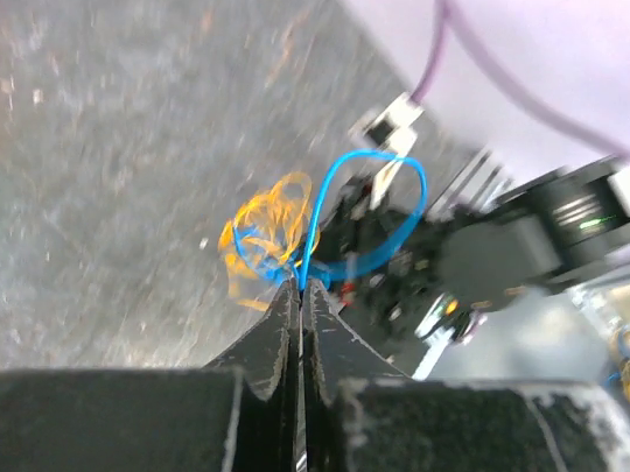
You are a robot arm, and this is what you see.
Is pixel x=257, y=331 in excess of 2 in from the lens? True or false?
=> True.
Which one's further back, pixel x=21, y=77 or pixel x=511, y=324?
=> Pixel x=511, y=324.
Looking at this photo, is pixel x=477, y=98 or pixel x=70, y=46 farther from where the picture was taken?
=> Pixel x=477, y=98.
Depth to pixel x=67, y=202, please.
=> 15.5 in.
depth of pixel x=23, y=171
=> 15.1 in.
